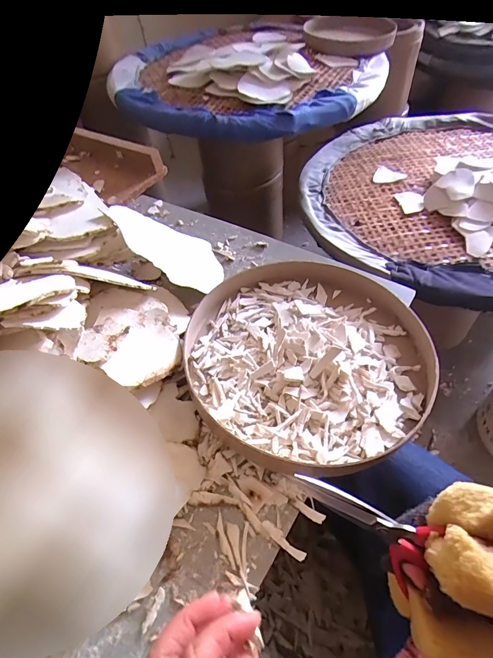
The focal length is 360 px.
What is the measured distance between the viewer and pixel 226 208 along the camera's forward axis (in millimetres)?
1242

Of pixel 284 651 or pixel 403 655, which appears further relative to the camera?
pixel 284 651

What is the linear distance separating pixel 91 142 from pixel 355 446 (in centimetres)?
90.7

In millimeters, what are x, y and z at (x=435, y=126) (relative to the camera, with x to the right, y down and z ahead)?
(587, -626, 1109)

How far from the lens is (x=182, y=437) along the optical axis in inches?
16.02

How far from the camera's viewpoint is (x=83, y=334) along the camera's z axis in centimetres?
41.1

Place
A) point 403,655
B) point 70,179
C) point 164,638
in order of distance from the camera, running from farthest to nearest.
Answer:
1. point 70,179
2. point 403,655
3. point 164,638

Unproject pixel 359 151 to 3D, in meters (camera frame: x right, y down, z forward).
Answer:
(0.361, -0.565, 1.141)

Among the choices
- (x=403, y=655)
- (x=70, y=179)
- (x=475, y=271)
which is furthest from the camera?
(x=475, y=271)

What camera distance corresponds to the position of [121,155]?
0.821 m

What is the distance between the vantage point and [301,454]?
0.376 metres

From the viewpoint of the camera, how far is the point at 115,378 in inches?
15.43

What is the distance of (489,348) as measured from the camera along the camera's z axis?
3.371ft

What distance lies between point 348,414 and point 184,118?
2.845 ft

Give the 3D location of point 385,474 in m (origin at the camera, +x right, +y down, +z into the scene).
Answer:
(0.159, 0.167, 0.410)

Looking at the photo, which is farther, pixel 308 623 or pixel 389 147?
pixel 389 147

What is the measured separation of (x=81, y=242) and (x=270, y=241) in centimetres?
31.2

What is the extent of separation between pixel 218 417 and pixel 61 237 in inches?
13.79

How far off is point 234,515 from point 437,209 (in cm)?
86.1

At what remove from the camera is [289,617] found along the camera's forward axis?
0.496m

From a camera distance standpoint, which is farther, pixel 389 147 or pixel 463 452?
pixel 389 147

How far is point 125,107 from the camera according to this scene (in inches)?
39.65

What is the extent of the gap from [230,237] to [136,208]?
0.793ft
